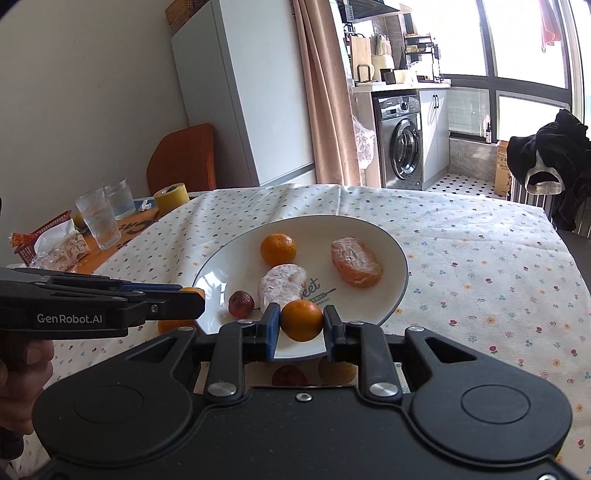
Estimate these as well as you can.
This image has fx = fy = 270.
Input: How far is the small orange located at (x=302, y=320) from where the picture was taken?
Output: 4.7 in
Input: From the viewpoint of this shot, is the spot at pixel (x=475, y=208) under 10 in away? Reply YES or NO.
Output: NO
Input: From where this photo was taken, how far away is the spot at pixel (x=502, y=335)?
Output: 7.3 in
Input: closer to camera: the spot at pixel (x=389, y=261) or the spot at pixel (x=140, y=109)?
Output: The spot at pixel (x=389, y=261)
